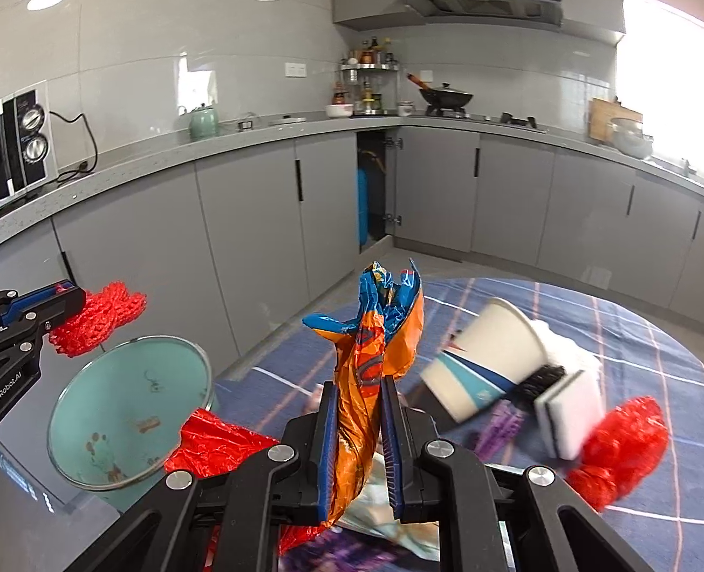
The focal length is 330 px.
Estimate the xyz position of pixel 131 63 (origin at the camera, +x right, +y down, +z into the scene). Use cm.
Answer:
(-85.5, -88.6, 86.3)

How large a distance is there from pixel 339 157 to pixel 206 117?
23.12 inches

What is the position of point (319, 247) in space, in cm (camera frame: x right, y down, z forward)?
(-12.9, -15.3, 132.5)

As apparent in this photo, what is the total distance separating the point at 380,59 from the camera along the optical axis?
1848 mm

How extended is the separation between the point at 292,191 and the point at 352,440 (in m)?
1.084

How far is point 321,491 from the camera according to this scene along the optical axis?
6.3 cm

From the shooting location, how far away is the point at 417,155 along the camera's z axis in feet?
5.423

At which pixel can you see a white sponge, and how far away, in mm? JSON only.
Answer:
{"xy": [568, 410], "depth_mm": 190}

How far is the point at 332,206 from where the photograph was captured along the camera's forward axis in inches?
52.12

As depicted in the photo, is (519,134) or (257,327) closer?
(257,327)

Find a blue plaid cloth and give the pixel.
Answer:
[682,491]

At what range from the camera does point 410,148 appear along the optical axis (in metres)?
1.659

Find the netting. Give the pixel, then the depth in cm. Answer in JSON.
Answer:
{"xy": [99, 319], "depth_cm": 17.1}

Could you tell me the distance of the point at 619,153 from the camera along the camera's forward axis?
3.565 ft

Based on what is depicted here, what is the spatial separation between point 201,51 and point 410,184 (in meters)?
1.286

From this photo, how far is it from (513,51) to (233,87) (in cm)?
166.2

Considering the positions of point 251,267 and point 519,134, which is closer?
point 251,267

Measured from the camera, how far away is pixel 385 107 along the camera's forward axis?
2.135 metres

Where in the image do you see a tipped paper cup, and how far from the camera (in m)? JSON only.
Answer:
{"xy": [487, 367], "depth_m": 0.219}

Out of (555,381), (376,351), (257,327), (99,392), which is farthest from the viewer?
(257,327)

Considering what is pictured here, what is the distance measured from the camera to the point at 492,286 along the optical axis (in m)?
0.409
